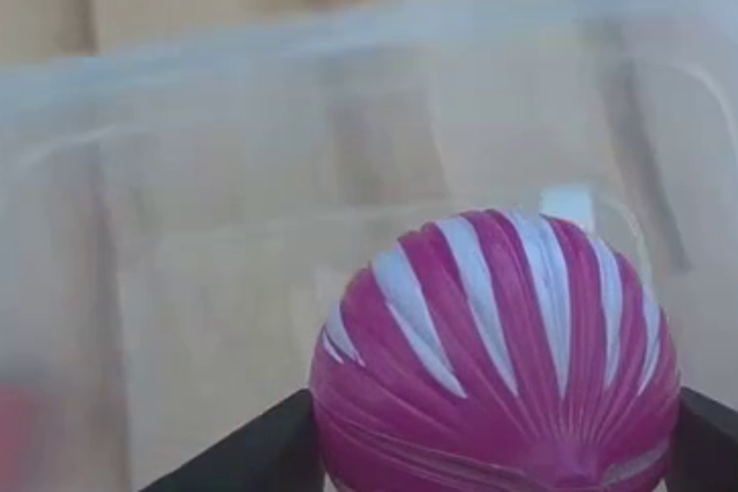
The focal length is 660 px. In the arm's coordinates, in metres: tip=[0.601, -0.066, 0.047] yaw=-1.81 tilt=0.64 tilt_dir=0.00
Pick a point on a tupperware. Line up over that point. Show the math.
Tupperware: pixel (33, 151)
Going straight down, the gripper lands at: (498, 409)
Gap right in the picture ≈ -0.133 m
Gap up in the picture ≈ 0.077 m
Picture right, in the arm's axes = (cos(yaw), sin(yaw)) = (cos(-1.81), sin(-1.81)) = (-0.237, -0.972)
Picture up, in the arm's axes = (-sin(yaw), cos(yaw)) = (0.972, -0.237)
Move = gap right × picture right + gap up × picture up = -0.133 × (-0.237, -0.972) + 0.077 × (0.972, -0.237) = (0.106, 0.111) m
New position = tip + move = (0.601, -0.066) + (0.106, 0.111) = (0.707, 0.045) m
Length of the move = √(0.106² + 0.111²) = 0.153 m
Lined up before the move (within 0.02 m)? 0.153 ≥ 0.02, so no
